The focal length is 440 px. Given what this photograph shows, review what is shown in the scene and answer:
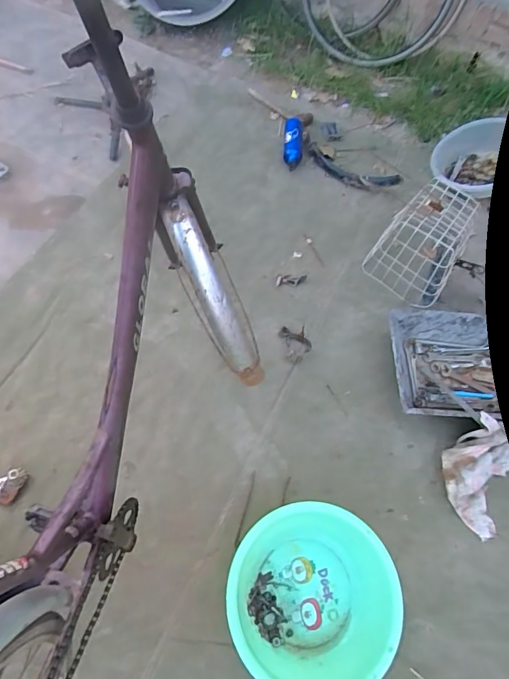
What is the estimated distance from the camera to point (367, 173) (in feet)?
4.994

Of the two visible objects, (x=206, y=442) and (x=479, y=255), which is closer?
(x=206, y=442)

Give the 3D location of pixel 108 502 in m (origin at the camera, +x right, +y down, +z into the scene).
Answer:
(-0.243, 0.270, 0.724)

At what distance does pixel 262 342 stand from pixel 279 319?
88 mm

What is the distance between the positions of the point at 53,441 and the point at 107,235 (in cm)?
65.8

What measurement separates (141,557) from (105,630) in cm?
15.2

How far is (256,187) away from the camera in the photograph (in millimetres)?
1506

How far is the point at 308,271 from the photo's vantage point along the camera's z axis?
1.343 metres

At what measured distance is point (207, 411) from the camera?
1.168 m

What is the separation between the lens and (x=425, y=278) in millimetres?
1262

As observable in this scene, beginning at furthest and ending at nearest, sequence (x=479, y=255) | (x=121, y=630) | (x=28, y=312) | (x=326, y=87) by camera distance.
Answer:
(x=326, y=87)
(x=479, y=255)
(x=28, y=312)
(x=121, y=630)

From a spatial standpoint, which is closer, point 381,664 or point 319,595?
point 381,664

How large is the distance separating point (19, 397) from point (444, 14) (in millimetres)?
1896

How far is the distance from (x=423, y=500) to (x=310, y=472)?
0.284 meters

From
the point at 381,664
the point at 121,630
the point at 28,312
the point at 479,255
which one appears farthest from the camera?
the point at 479,255

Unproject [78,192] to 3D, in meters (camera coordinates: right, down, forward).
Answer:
(-0.594, -0.497, 1.475)

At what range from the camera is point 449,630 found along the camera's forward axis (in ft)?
3.142

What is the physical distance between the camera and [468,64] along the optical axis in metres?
1.628

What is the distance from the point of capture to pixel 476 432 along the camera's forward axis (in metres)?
1.062

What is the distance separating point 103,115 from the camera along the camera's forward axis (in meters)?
1.580

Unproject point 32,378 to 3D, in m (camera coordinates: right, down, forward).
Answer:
(-0.603, 0.107, 1.187)

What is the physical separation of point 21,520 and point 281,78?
67.41 inches

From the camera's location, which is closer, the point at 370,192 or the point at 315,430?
the point at 315,430
